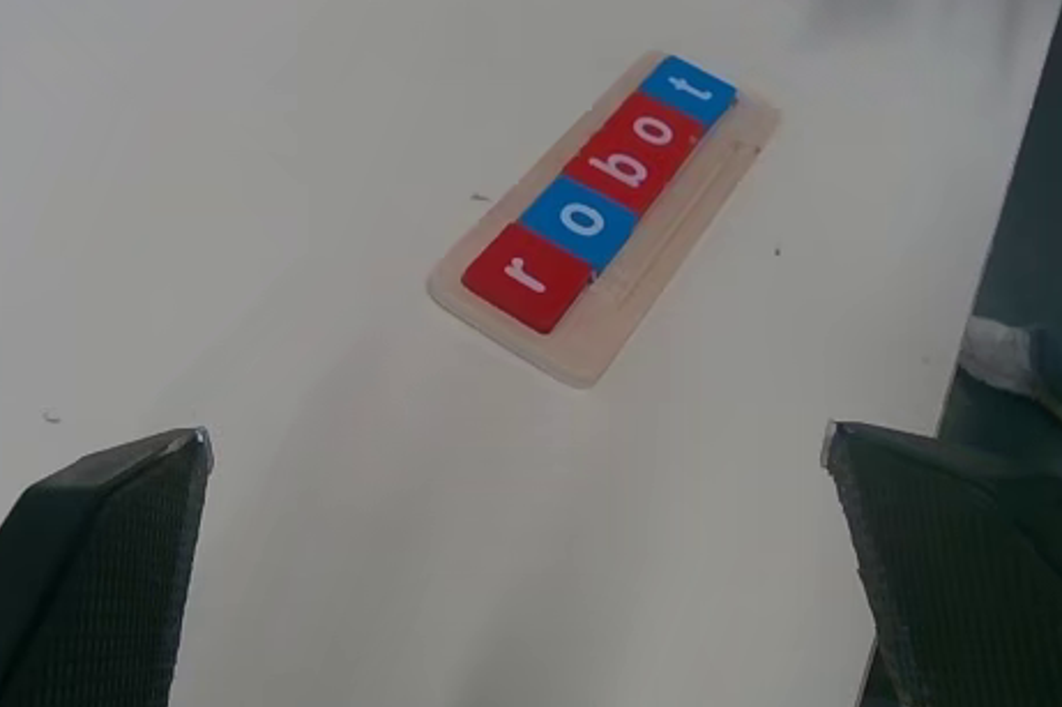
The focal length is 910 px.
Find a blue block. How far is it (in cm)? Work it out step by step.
Pixel: (574, 217)
Edge pixels: (542, 194), (620, 247)
Apparent size = √((620 - 542)² + (247 - 194)²) = 94 px
Actual size ≈ 3.1 cm
Depth = focal length · actual size / apparent size = 910 · 3.1 / 94 = 30.0 cm
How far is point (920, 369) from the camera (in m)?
0.29
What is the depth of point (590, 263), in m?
0.28
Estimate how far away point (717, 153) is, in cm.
33.8
